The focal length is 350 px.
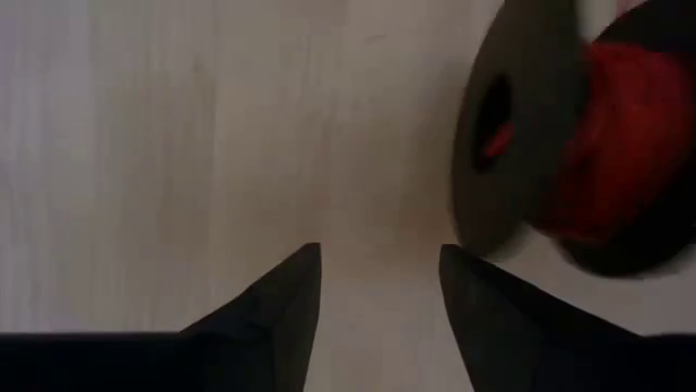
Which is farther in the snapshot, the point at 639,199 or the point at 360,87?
the point at 360,87

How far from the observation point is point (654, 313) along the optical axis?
0.427 feet

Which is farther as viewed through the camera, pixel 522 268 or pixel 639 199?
pixel 522 268

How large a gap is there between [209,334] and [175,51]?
0.117 m

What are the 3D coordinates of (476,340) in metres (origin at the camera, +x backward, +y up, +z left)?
(-0.081, -0.033, -0.029)

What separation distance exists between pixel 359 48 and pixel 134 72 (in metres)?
0.080

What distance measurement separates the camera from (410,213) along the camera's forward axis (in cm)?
12.8

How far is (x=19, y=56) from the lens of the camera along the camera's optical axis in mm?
124

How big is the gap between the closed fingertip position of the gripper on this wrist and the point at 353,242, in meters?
0.022

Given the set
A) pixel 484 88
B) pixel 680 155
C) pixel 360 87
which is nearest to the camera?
pixel 680 155

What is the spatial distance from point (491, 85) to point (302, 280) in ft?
0.229

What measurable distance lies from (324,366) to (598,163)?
11.4 centimetres

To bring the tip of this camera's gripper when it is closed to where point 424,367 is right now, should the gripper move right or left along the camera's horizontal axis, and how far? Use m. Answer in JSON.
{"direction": "right", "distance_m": 0.019}

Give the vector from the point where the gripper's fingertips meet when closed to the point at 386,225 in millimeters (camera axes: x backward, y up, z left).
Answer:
(-19, 9, -3)

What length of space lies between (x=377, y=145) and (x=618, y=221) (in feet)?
0.239

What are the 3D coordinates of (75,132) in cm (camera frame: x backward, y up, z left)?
(-12.7, 2.4, 10.0)

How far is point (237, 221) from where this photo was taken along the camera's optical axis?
5.10 inches

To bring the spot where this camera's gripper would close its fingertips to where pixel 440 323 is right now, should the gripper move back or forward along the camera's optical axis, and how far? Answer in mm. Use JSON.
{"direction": "forward", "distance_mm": 23}

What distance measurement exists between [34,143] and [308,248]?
11.4 cm

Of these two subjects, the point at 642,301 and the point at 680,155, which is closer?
the point at 680,155

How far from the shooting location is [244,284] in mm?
132

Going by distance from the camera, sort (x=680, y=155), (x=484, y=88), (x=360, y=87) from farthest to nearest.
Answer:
(x=360, y=87), (x=484, y=88), (x=680, y=155)

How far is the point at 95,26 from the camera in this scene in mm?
122

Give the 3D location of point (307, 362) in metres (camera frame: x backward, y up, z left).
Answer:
(-0.094, -0.044, 0.012)

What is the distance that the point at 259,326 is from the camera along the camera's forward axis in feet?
0.194

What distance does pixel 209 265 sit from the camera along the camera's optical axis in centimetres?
13.2

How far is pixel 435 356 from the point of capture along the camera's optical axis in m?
0.134
